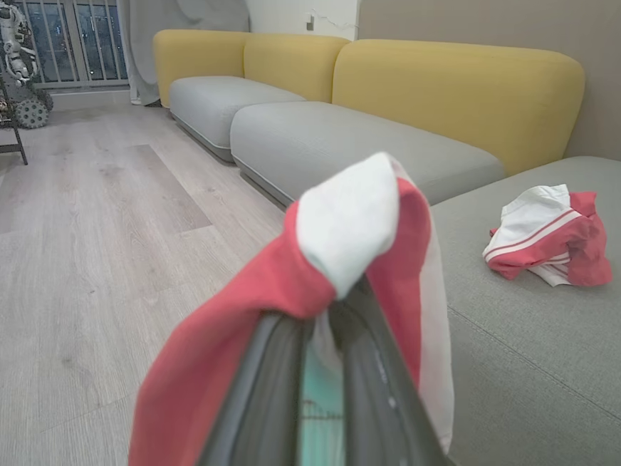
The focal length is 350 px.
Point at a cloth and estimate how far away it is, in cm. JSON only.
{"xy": [547, 242], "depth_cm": 47.3}
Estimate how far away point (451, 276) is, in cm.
53.8
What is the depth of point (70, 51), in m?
2.92
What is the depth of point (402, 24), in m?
1.82
